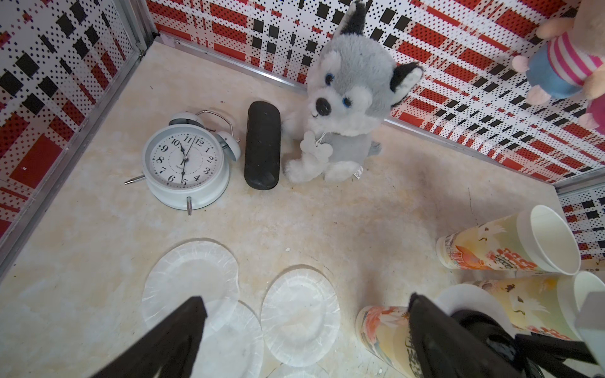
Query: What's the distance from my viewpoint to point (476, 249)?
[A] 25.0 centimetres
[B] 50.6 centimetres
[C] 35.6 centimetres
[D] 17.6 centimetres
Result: C
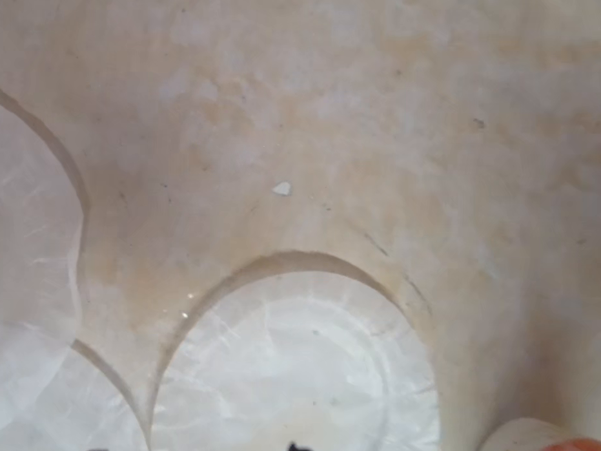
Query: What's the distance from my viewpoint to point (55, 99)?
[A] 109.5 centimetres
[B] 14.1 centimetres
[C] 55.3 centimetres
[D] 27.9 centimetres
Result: B
